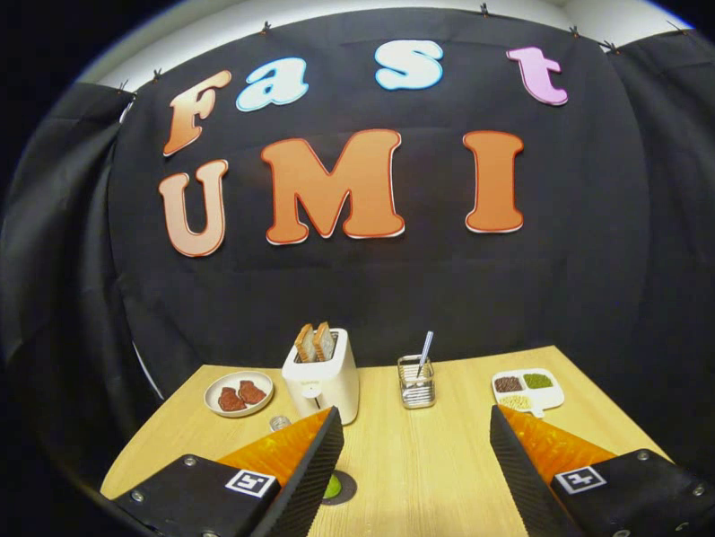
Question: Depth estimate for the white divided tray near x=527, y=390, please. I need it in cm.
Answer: It's 50.5 cm away.

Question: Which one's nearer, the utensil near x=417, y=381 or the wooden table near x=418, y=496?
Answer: Pretty sure it's the wooden table.

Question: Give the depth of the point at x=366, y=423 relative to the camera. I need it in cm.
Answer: It's 52.4 cm away.

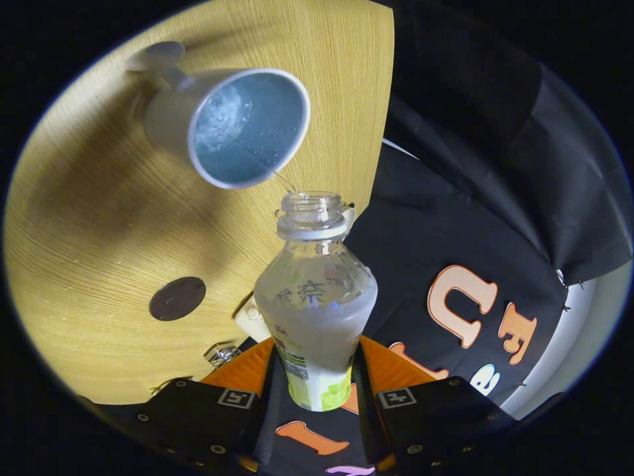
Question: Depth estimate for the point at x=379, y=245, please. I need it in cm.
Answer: It's 79.5 cm away.

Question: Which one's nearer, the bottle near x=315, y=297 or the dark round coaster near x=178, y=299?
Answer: Pretty sure it's the bottle.

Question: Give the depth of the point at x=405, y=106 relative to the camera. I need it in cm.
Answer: It's 77.0 cm away.

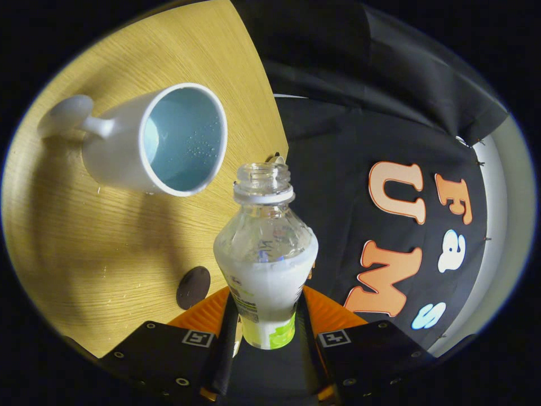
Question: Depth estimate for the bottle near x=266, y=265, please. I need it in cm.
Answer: It's 7.9 cm away.

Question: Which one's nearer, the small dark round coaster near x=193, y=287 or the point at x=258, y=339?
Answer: Pretty sure it's the point at x=258, y=339.

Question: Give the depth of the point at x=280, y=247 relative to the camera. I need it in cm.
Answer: It's 8.4 cm away.

